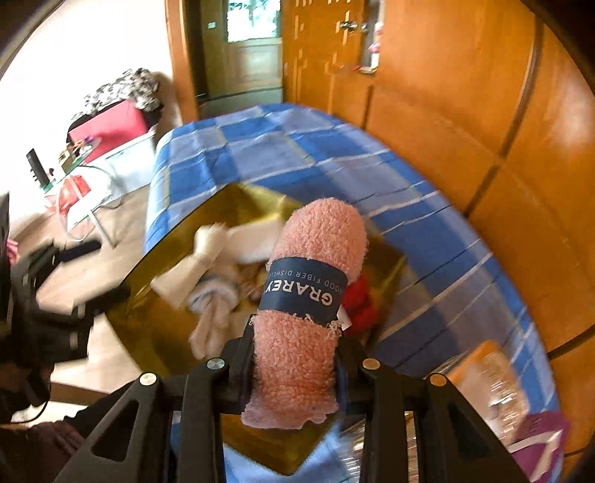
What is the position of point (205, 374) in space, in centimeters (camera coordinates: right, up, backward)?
(-3.1, -4.0, -6.9)

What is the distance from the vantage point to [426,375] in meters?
0.214

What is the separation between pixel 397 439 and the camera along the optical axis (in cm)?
4.1

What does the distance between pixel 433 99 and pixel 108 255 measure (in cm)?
145.8

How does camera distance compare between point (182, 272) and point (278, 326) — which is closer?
point (278, 326)

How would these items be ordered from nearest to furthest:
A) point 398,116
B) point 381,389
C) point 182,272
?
point 381,389, point 182,272, point 398,116

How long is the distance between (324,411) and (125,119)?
58.42 inches

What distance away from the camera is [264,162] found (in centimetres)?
45.0

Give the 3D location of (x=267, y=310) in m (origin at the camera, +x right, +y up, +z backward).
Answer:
(-0.011, -0.022, -0.098)

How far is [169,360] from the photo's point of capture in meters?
0.225

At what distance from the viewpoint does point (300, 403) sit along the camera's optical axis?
74 millimetres

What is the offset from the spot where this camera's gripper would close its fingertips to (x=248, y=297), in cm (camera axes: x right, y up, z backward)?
(-5.1, -0.7, -12.5)

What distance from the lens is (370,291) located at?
28.2cm

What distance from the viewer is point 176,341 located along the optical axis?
0.239 metres

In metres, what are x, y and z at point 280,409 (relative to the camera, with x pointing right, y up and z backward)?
(-0.005, -0.058, -0.075)

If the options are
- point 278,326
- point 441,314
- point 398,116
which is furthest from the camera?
point 398,116

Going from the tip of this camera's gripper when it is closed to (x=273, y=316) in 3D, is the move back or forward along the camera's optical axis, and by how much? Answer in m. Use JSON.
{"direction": "back", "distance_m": 0.035}

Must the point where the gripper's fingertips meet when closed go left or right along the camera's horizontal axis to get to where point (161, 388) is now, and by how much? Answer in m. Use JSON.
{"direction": "left", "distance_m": 0.048}

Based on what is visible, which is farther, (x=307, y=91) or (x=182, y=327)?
(x=307, y=91)

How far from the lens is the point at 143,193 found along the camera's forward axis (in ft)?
3.974

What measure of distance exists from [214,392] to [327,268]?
0.069 m

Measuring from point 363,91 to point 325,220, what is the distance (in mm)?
627

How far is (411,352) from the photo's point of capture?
232mm

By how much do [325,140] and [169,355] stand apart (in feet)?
1.821

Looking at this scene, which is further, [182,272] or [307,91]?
[307,91]

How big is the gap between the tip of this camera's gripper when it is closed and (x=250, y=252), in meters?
0.161

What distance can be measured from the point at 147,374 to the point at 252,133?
60.7 centimetres
